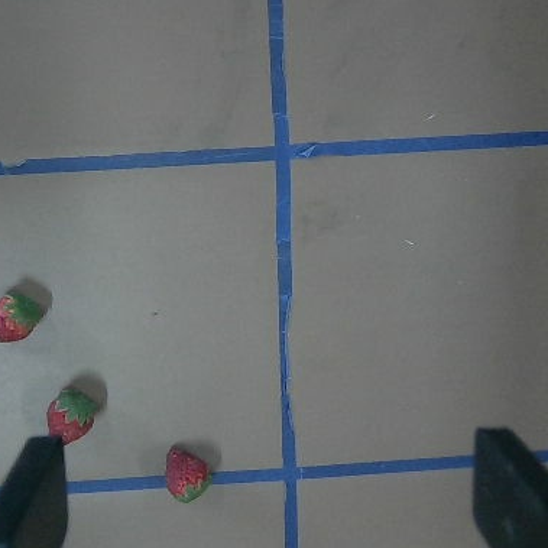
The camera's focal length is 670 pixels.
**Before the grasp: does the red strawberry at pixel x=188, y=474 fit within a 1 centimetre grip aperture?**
No.

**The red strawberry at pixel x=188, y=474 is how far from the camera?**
Looks like 18.2 inches.

